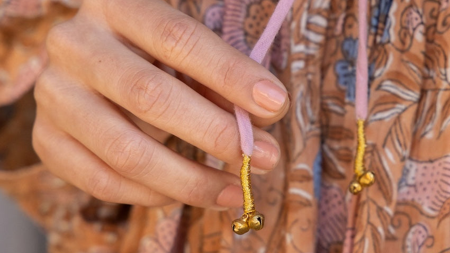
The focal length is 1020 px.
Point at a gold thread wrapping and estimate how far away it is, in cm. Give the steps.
Location: (247, 187)
Edges: (244, 155), (249, 214)
Size in the image = sqrt((249 - 244)^2 + (214 - 155)^2) = 59 px
True size: about 2.2 cm
Depth = focal length * true size / size in the image = 1020 * 2.2 / 59 = 38.0 cm
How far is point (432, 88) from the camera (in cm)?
43.9
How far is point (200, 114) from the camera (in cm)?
39.5
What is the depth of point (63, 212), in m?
0.557
